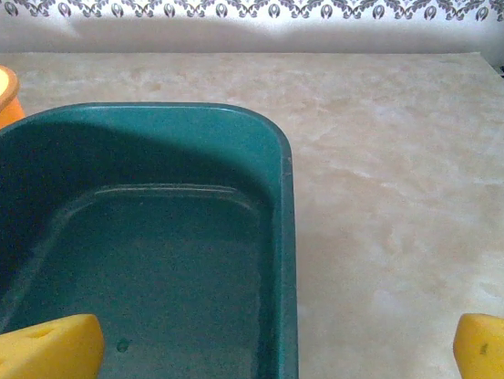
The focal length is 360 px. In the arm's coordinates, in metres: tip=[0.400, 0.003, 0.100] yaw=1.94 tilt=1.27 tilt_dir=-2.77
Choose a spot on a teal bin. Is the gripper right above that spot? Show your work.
Teal bin: at (143, 216)
Where the gripper would land: (280, 367)
Offset right in the image ~ -0.088 m
Offset up in the image ~ 0.118 m
Image right, in the arm's axes = (cos(yaw), sin(yaw)) = (cos(1.94), sin(1.94)) = (-0.361, 0.933)
Image up, in the arm's axes = (-sin(yaw), cos(yaw)) = (-0.933, -0.361)
Move = offset right * image right + offset up * image up = -0.088 * (-0.361, 0.933) + 0.118 * (-0.933, -0.361) = (-0.078, -0.125) m
Target = tip + move = (0.400, 0.003) + (-0.078, -0.125) = (0.322, -0.122) m
Length of the move = sqrt((-0.078)**2 + (-0.125)**2) = 0.147 m
Lined up (within 0.02 m)? 0.147 >= 0.02, so no
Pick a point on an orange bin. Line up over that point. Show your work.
Orange bin: at (3, 107)
Where the gripper would land: (280, 367)
Offset right in the image ~ -0.169 m
Offset up in the image ~ 0.153 m
Image right, in the arm's axes = (cos(yaw), sin(yaw)) = (cos(1.94), sin(1.94)) = (-0.361, 0.933)
Image up, in the arm's axes = (-sin(yaw), cos(yaw)) = (-0.933, -0.361)
Move = offset right * image right + offset up * image up = -0.169 * (-0.361, 0.933) + 0.153 * (-0.933, -0.361) = (-0.082, -0.213) m
Target = tip + move = (0.400, 0.003) + (-0.082, -0.213) = (0.318, -0.210) m
Length of the move = sqrt((-0.082)**2 + (-0.213)**2) = 0.228 m
Already lined up (within 0.02 m)? 0.228 >= 0.02, so no
